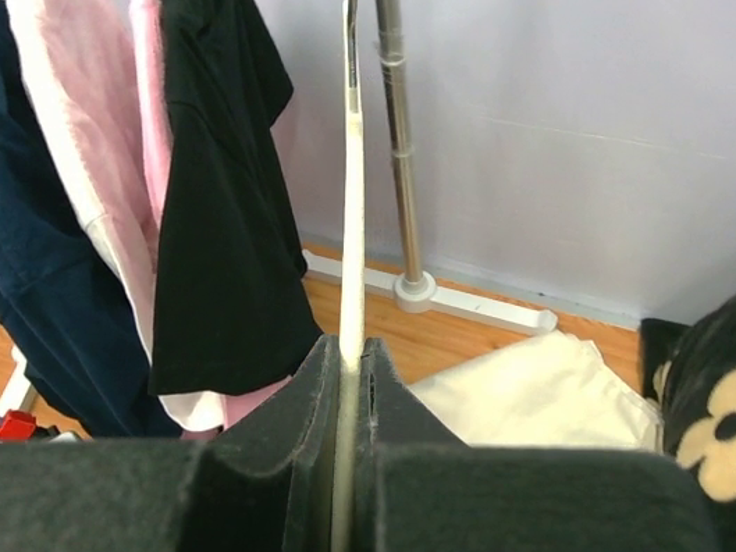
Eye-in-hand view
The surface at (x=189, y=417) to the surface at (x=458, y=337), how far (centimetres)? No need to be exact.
41 cm.
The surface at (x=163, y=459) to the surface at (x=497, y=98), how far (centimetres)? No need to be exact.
63 cm.
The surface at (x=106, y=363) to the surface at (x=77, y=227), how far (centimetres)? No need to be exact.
9 cm.
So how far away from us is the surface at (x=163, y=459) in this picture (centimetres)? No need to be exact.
3 cm.
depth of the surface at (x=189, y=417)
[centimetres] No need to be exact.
37 cm.
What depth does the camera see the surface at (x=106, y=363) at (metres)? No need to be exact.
0.37 m.
